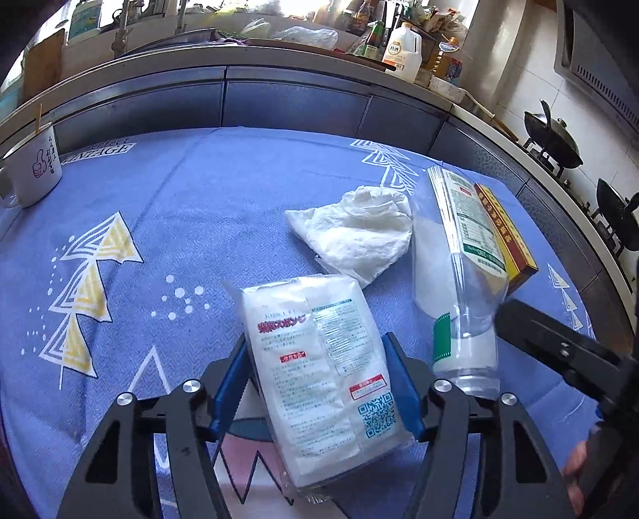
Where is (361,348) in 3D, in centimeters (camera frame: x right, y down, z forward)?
(2.0, 3.2, 10.4)

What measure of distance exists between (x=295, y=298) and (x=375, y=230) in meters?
0.105

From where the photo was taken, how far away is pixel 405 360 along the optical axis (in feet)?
0.304

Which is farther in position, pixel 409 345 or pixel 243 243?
pixel 243 243

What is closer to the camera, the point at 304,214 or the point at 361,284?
the point at 361,284

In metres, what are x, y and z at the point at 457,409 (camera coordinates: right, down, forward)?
(0.046, 0.043, 0.061)

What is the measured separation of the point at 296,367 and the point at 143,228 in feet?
0.520

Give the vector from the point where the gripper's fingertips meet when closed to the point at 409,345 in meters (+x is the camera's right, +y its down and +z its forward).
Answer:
(0.061, 0.011, 0.017)

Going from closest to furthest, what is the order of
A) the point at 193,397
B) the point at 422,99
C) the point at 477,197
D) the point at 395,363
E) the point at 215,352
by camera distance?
the point at 193,397 → the point at 395,363 → the point at 215,352 → the point at 477,197 → the point at 422,99

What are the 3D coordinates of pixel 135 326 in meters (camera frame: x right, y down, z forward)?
(-0.106, 0.030, 0.114)

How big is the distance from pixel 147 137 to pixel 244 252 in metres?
0.294

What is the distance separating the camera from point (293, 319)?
104 millimetres

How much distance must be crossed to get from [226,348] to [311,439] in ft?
0.222

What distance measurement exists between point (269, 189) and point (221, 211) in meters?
0.054

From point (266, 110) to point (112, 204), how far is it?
0.414 m

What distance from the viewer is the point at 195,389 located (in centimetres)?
7.1

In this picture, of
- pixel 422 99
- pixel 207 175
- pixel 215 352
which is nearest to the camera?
pixel 215 352

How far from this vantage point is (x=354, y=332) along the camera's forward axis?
0.353 feet

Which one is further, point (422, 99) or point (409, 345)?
point (422, 99)

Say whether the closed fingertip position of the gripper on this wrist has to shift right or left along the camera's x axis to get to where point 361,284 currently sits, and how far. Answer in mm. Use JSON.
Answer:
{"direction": "right", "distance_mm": 30}

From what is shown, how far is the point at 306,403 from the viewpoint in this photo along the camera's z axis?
0.089 m

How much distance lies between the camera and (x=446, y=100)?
1.937ft

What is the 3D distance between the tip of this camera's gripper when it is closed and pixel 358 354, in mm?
34

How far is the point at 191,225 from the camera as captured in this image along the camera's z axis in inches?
6.59

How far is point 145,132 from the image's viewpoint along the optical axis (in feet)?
1.095

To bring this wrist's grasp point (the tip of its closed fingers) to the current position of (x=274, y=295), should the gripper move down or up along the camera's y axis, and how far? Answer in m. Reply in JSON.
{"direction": "up", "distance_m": 0.026}

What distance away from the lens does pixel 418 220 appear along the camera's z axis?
182mm
